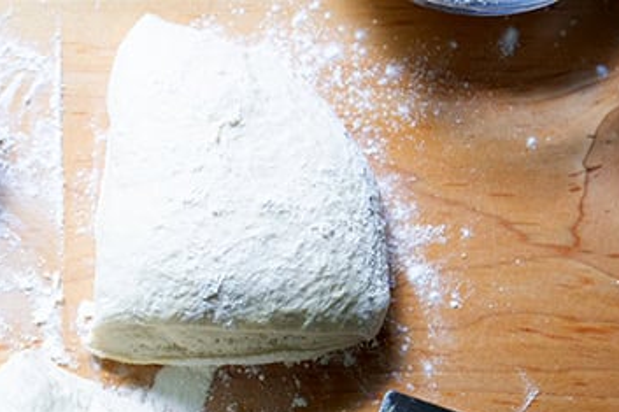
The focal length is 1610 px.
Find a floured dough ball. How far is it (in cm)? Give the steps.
Location: (230, 209)
Edges: (149, 16), (286, 360)
Apparent size = √((286 - 149)² + (360 - 16)²) = 370 px
Actual size ≈ 13.3 cm
Distance = focal length · actual size / apparent size = 1610 · 13.3 / 370 = 57.9 cm
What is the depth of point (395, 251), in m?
0.609
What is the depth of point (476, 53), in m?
0.619
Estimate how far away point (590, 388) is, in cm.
60.4
